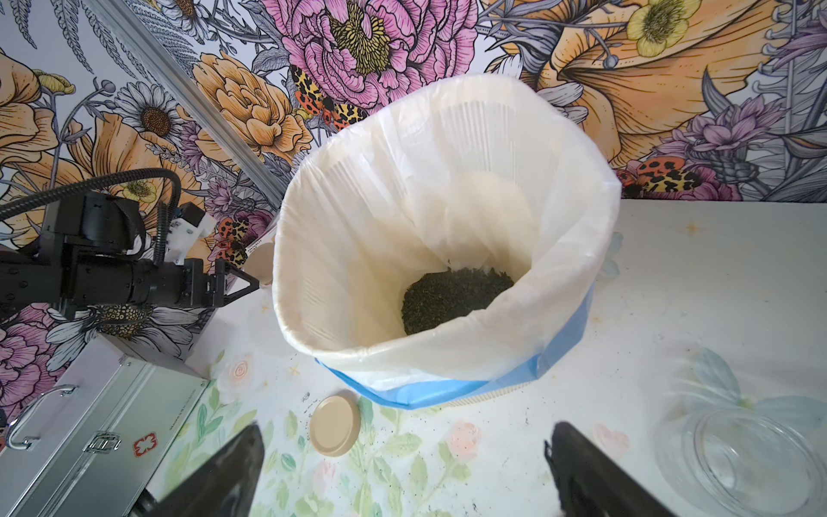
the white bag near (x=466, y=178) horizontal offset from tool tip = right: 7.1 centimeters
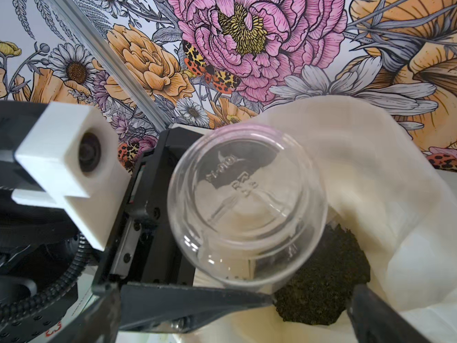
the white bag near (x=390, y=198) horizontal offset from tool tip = right: 17.0 centimeters
